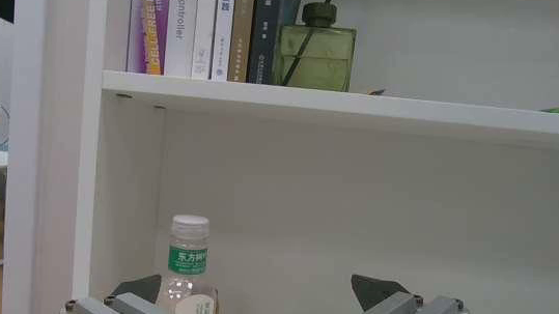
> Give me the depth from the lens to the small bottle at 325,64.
48.3 cm
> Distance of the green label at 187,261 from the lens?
42.5 cm
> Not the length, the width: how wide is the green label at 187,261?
2.6 cm
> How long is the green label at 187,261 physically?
3.8 cm
